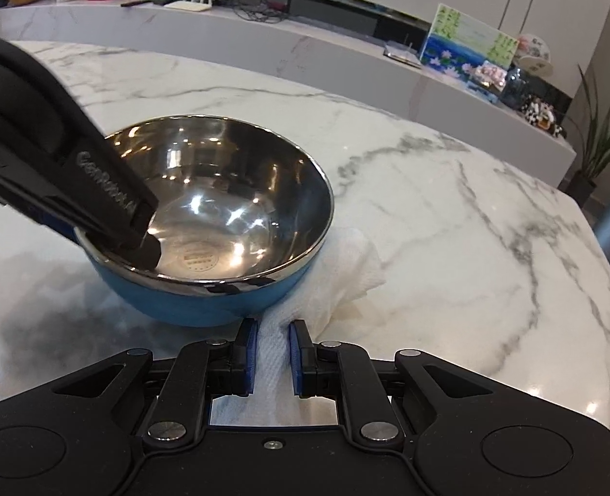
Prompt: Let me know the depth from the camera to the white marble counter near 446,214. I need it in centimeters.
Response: 33.4 cm

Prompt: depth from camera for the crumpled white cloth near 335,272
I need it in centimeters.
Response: 15.7 cm

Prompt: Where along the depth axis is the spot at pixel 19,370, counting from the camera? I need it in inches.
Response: 5.4 in

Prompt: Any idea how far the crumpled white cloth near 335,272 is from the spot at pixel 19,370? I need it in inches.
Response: 6.7 in

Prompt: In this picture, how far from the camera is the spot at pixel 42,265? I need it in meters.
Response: 0.184 m

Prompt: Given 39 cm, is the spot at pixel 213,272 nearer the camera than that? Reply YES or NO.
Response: YES

